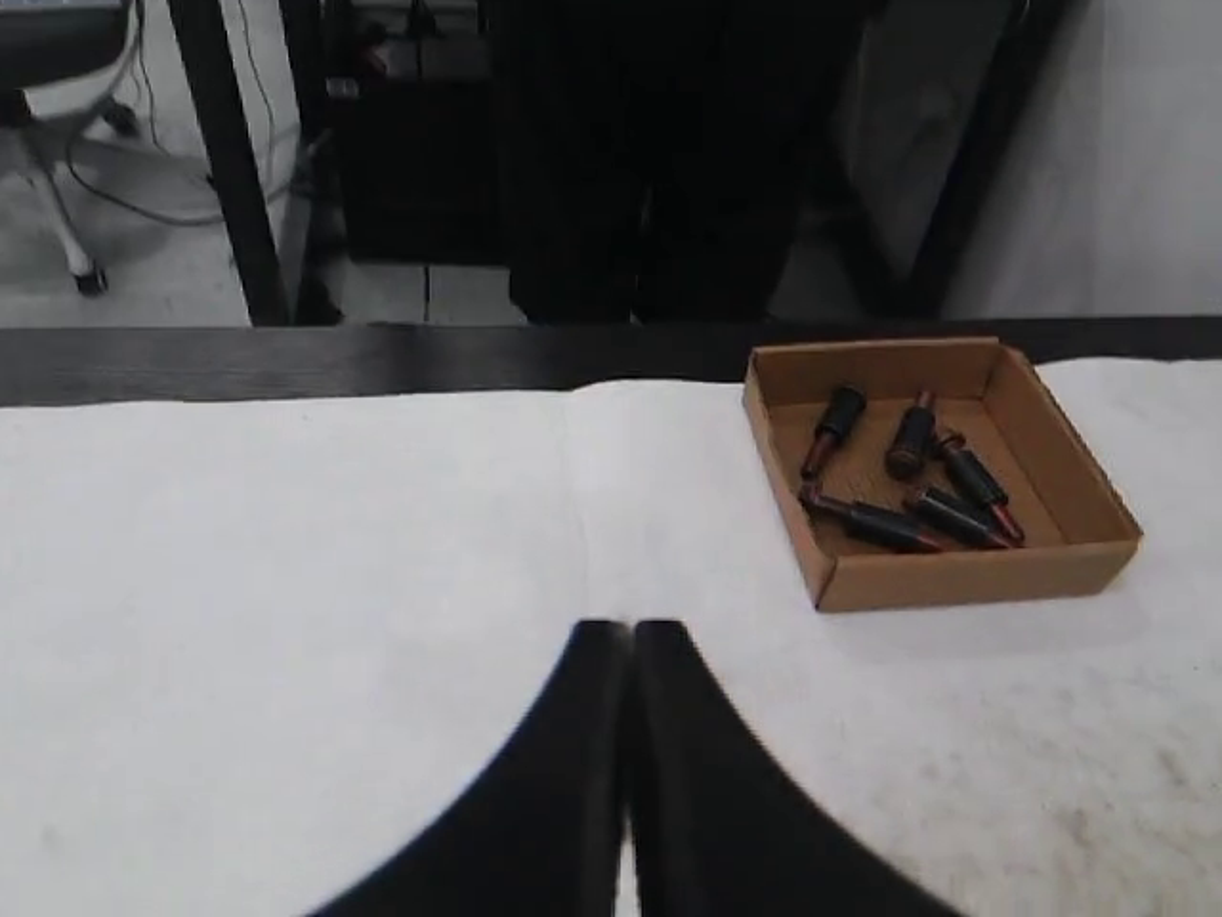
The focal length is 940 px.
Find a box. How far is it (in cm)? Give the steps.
Position in the image: (974, 575)
Endpoints: (770, 482), (1095, 460)
Size in pixels = √((1095 - 770)² + (482 - 460)²) = 326 px
Real size ≈ 16.8 cm
Distance = focal length · real size / size in pixels = 940 · 16.8 / 326 = 48.4 cm
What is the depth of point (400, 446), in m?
0.514
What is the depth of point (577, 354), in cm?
58.8
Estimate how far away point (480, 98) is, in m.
1.599
